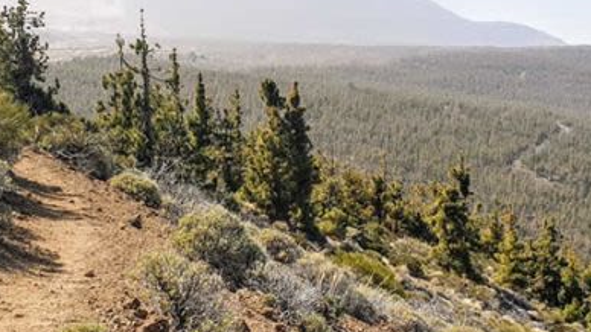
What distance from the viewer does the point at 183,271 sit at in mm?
7468

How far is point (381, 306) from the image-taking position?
12.1 m

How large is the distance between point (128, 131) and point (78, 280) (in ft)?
104

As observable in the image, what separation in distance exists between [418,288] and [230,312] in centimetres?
2010

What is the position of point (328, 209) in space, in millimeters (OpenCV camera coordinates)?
(2299, 3081, 45827)

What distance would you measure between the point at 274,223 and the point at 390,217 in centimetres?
2145

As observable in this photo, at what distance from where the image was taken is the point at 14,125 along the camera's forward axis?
1660 cm

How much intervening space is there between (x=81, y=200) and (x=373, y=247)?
26.7 m

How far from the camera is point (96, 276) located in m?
8.79

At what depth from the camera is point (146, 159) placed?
37817 millimetres

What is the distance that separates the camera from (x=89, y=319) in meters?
6.74

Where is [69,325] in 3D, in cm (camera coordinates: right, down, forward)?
(-212, 149, 602)

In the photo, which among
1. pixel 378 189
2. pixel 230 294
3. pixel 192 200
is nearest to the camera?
pixel 230 294

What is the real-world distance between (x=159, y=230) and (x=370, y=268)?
25.2 feet

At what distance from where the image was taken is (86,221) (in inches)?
498

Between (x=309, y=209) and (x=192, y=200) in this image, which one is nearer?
(x=192, y=200)

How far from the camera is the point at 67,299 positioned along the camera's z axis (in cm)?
756

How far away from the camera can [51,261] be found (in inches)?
377

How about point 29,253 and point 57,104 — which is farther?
point 57,104

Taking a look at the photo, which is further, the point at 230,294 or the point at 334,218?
the point at 334,218

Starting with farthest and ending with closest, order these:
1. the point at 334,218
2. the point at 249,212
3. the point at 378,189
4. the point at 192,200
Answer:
the point at 378,189 → the point at 334,218 → the point at 249,212 → the point at 192,200

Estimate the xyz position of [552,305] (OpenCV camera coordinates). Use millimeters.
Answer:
(18390, 10002, 46837)

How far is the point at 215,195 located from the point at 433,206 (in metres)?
23.7
